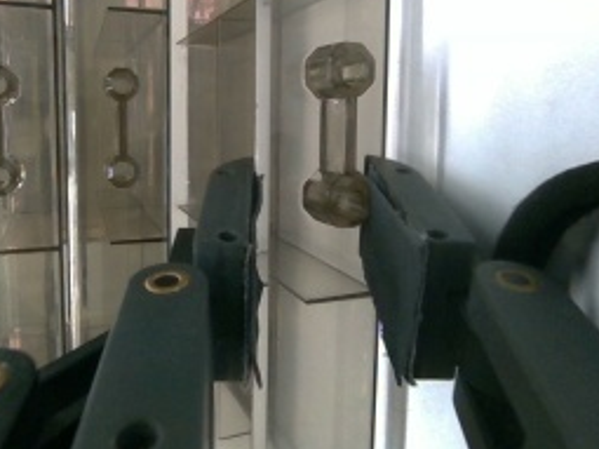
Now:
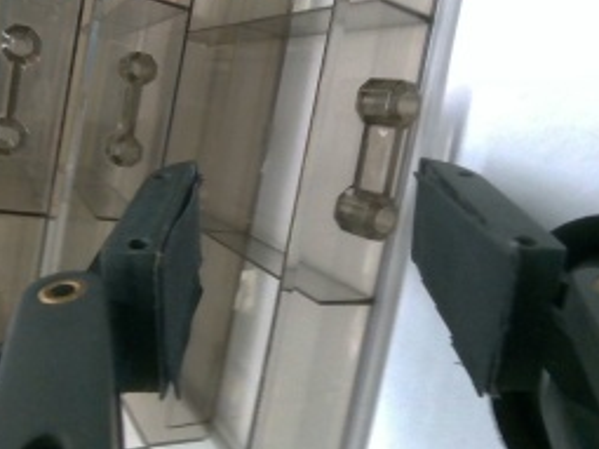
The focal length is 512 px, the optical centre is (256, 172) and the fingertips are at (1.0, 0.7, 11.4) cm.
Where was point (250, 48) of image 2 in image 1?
[237, 40]
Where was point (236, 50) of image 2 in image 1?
[220, 46]
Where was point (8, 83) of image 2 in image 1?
out of view
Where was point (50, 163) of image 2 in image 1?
[50, 196]
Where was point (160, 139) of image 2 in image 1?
[162, 152]
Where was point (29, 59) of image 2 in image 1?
[7, 97]
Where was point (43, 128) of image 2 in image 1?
[35, 162]
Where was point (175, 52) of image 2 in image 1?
[161, 60]
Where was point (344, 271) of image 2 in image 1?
[330, 264]
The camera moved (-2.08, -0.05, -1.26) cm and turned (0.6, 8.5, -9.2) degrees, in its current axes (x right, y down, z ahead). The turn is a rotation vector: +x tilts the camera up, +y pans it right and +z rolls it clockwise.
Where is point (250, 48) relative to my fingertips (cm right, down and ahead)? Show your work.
Same point in image 1: (237, 40)
Lens distortion: small
With the camera's turn undone = (237, 40) rotated by (-0.6, -8.5, 9.2) degrees = (182, 36)
Parallax in x = 182 - 250 = -68 px
Pixels from centre = 182 - 256 = -74 px
Depth = (focal length * move right - pixels from centre * move ahead) / parallax = (512 * (-2.08) - (-74) * (-1.26)) / (-68) = (-1064.96 - 93.24) / (-68) = -1158.2 / (-68) = 17.0 cm
Right of the camera = (x - centre x) * depth / focal length = (250 - 256) * 17.0 / 512 = -0.2 cm
Down from the camera = (y - centre y) * depth / focal length = (48 - 172) * 17.0 / 512 = -4.1 cm
From the fingertips = (right, down, depth) - fingertips = (-0.2, -4.1, 17.0) - (1.0, 0.7, 11.4) = (-1.2, -4.8, 5.6) cm
Would the fingertips close on that exact spot? no
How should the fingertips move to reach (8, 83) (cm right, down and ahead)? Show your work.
Same point in image 1: out of view, so can't triangulate
Depth by eye ≈ 14.2 cm
Right of the camera = (x - centre x) * depth / focal length = (8 - 256) * 14.2 / 512 = -6.9 cm
Down from the camera = (y - centre y) * depth / focal length = (83 - 172) * 14.2 / 512 = -2.5 cm
From the fingertips = (right, down, depth) - fingertips = (-6.9, -2.5, 14.2) - (1.0, 0.7, 11.4) = (-7.9, -3.2, 2.8) cm
Would the fingertips close on that exact spot? no
